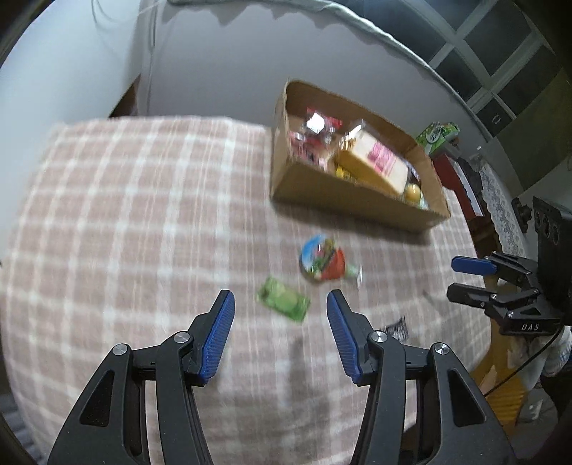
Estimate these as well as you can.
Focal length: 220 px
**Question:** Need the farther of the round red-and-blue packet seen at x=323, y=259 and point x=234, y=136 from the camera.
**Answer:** Of the round red-and-blue packet seen at x=323, y=259 and point x=234, y=136, the camera is farther from point x=234, y=136.

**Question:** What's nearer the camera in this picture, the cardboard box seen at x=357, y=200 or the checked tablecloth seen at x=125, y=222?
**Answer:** For the cardboard box seen at x=357, y=200 versus the checked tablecloth seen at x=125, y=222, closer to the camera is the checked tablecloth.

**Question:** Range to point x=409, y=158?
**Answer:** Along the camera's viewing axis, point x=409, y=158 is 33.6 centimeters out.

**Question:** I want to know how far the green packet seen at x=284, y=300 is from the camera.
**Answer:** The image puts the green packet seen at x=284, y=300 at a depth of 18.9 centimeters.

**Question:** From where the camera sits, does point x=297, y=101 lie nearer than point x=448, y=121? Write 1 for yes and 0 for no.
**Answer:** 1

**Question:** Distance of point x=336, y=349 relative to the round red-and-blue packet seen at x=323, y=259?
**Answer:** Going straight from the round red-and-blue packet seen at x=323, y=259 to point x=336, y=349 covers 8.7 centimeters.

